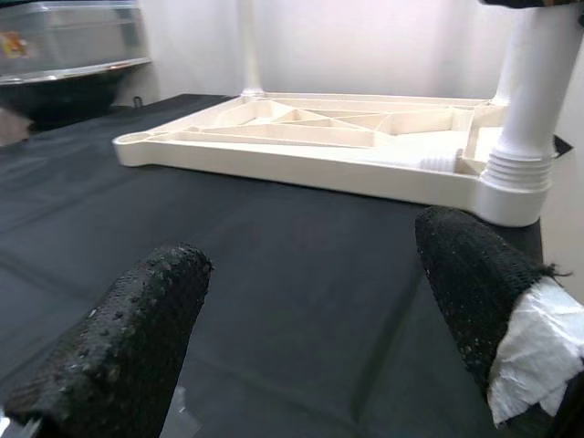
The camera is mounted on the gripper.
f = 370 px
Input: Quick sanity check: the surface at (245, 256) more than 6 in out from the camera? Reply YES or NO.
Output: YES.
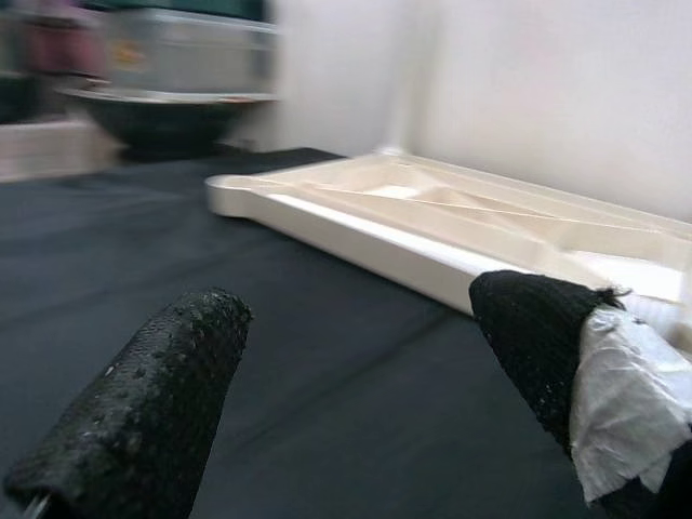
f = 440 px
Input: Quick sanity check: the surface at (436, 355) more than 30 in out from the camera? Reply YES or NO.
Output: NO.
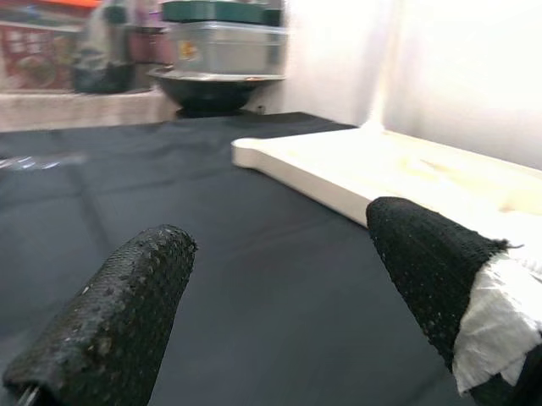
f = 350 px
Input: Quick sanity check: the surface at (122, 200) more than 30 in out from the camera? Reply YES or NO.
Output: NO.
